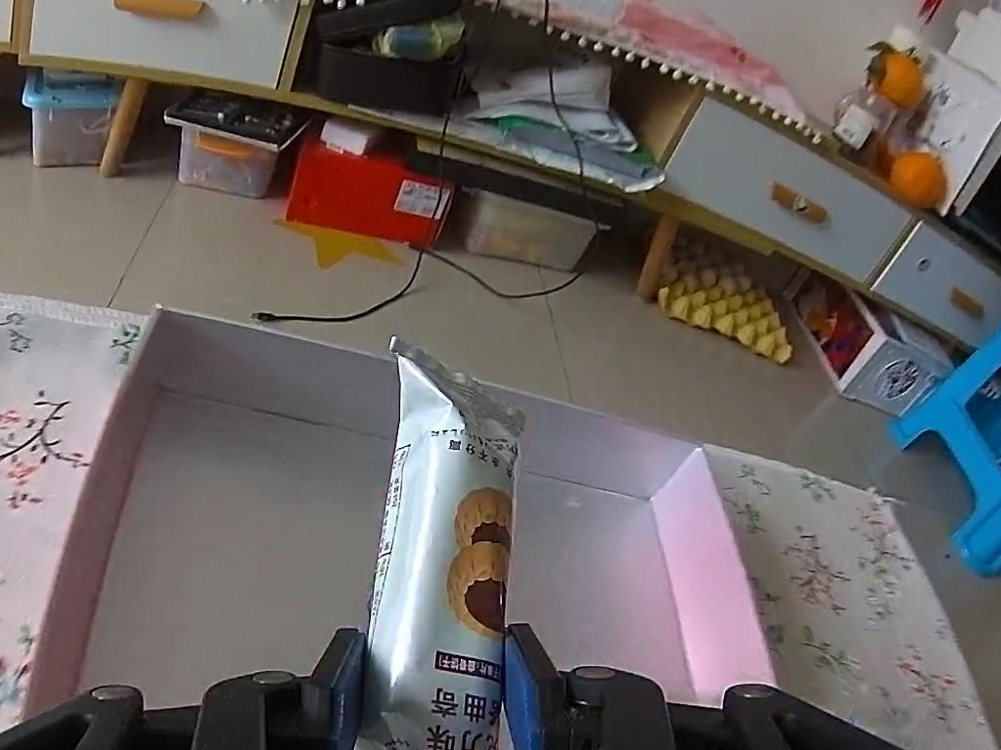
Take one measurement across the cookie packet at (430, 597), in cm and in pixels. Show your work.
Real span ≈ 2.7 cm
Endpoints: (371, 590), (504, 606)
Span in pixels = √((504 − 371)² + (606 − 590)²) = 134 px
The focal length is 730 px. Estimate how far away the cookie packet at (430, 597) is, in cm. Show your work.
Depth = focal length × real span ÷ span in pixels = 730 × 2.7 ÷ 134 = 14.7 cm
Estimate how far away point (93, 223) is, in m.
0.87
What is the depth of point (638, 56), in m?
0.81
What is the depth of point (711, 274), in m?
1.23
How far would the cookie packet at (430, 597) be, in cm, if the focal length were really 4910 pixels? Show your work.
Depth = focal length × real span ÷ span in pixels = 4910 × 2.7 ÷ 134 = 98.9 cm
